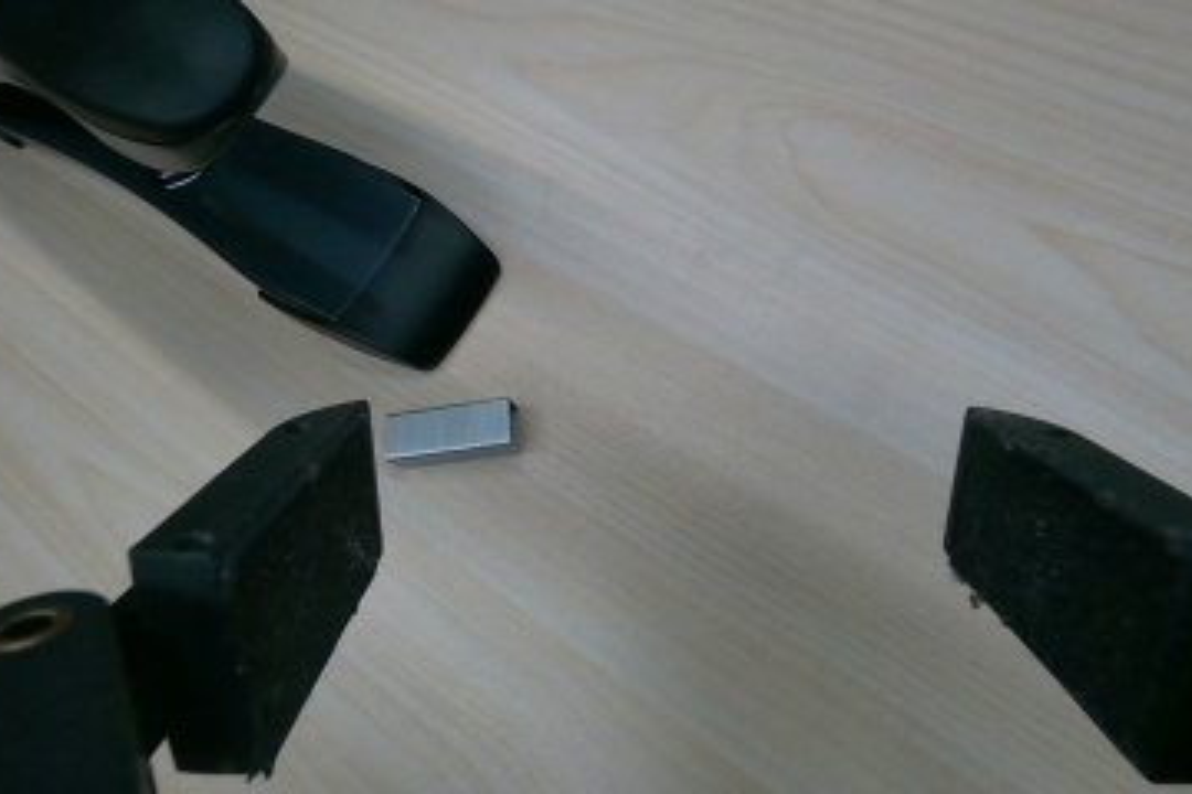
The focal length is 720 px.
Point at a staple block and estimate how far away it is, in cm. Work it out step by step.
Pixel: (451, 431)
Edge pixels: (390, 441), (511, 424)
Span in the image = √((511 - 390)² + (441 - 424)²) = 122 px
Real span ≈ 3.2 cm
Depth = focal length × real span / span in the image = 720 × 3.2 / 122 = 18.9 cm
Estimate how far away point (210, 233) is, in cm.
21.2
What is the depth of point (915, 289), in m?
0.18
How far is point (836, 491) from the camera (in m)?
0.17
